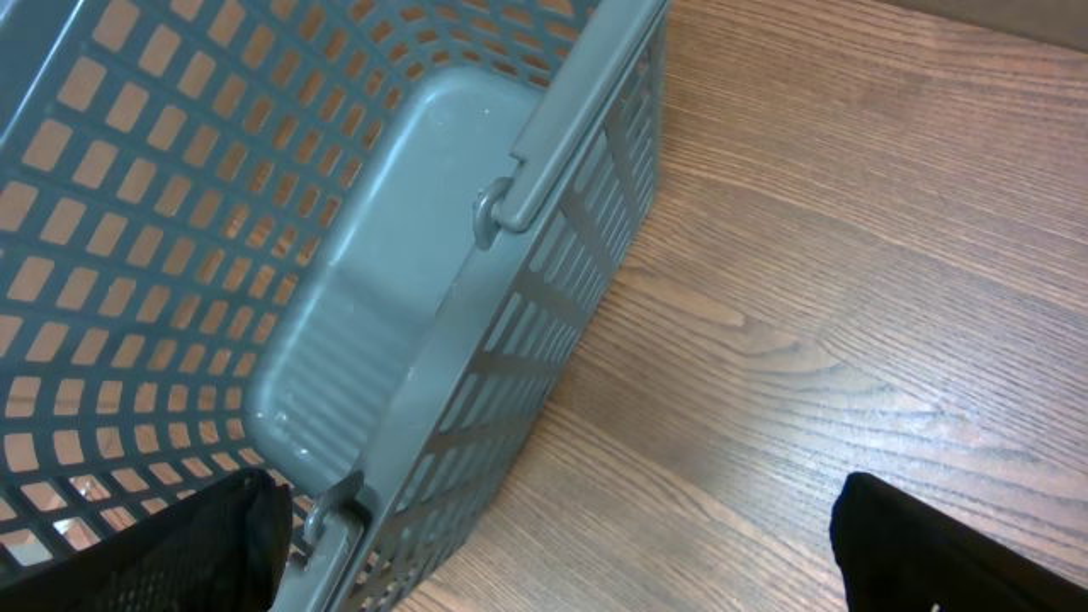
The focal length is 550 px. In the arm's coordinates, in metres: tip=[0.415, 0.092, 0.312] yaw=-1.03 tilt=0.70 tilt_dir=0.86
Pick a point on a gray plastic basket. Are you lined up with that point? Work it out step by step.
Gray plastic basket: pixel (327, 198)
Going straight down, the gripper lands at: (659, 441)
Offset right in the image ~ -0.252 m
Offset up in the image ~ 0.188 m
Image right, in the arm's axes = (cos(yaw), sin(yaw)) = (cos(-1.03), sin(-1.03)) = (0.515, -0.857)
Image up, in the arm's axes = (-sin(yaw), cos(yaw)) = (0.857, 0.515)
Move = offset right * image right + offset up * image up = -0.252 * (0.515, -0.857) + 0.188 * (0.857, 0.515) = (0.031, 0.313) m
Goal = tip + move = (0.415, 0.092) + (0.031, 0.313) = (0.446, 0.405) m
Distance to move = sqrt(0.031**2 + 0.313**2) = 0.315 m
Lined up (within 0.02 m)? 0.315 >= 0.02, so no
